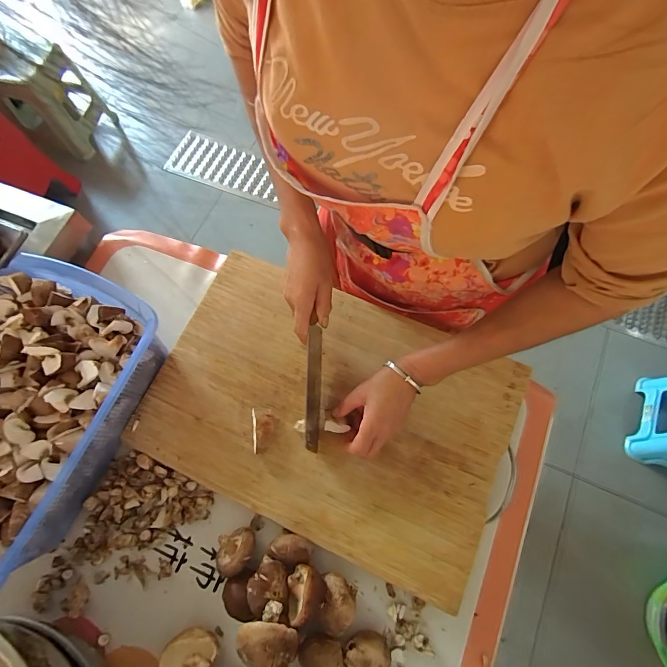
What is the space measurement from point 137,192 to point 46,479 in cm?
165.0

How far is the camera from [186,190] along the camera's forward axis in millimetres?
1815

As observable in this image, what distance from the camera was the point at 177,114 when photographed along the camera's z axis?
2.007 metres

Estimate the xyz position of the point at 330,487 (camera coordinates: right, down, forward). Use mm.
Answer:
(-5, 201, 469)

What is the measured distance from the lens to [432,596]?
1.383 ft

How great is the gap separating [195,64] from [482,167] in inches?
97.28

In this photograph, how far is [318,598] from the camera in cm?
39.8

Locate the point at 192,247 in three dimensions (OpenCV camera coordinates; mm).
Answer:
(-239, -143, 620)

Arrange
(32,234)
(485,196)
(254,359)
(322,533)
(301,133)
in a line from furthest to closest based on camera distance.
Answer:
1. (32,234)
2. (254,359)
3. (322,533)
4. (301,133)
5. (485,196)

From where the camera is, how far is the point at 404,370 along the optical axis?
0.433 metres

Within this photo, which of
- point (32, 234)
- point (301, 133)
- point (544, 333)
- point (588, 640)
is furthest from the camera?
point (588, 640)

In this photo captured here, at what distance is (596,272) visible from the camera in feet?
0.989

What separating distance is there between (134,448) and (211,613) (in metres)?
0.229

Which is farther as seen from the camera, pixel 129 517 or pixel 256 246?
pixel 256 246

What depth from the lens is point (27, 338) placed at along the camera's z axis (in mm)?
469

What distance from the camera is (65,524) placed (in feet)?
1.509

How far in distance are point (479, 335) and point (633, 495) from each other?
51.63 inches

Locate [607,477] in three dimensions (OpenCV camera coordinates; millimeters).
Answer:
(962, 510, 1297)

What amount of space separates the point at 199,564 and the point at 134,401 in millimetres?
232

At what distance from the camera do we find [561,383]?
52.93 inches

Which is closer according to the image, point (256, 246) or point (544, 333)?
point (544, 333)

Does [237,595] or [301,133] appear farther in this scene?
[237,595]

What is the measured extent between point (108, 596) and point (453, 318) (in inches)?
23.01
